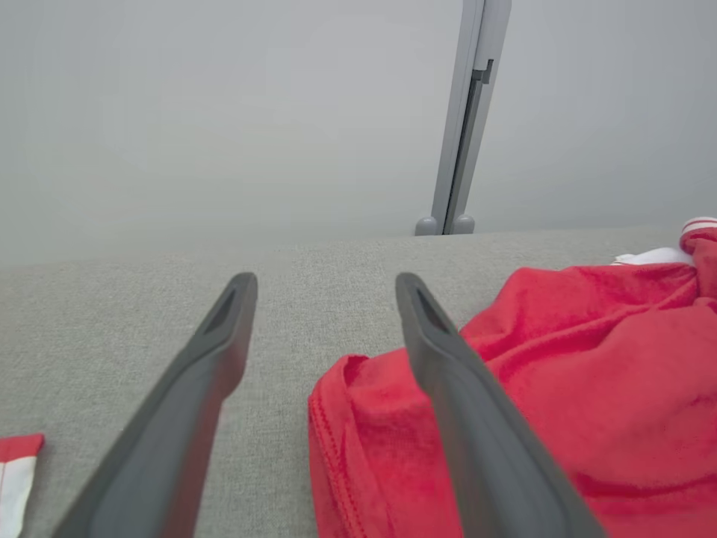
[request] Check whether point (181,388) lies at a greater depth than point (78,323).
[reply] No
[request] Figure out the depth difference between point (296,190) and the closer point (455,265)
[reply] 11.1 inches
[request] Could you work out the distance between point (80,391) and point (455,265)?
[reply] 11.5 inches
[request] Which would the camera see as farther away: point (80,391) or point (445,172)?
[reply] Point (445,172)
[request] distance from camera to point (113,301)?
[reply] 11.2 inches
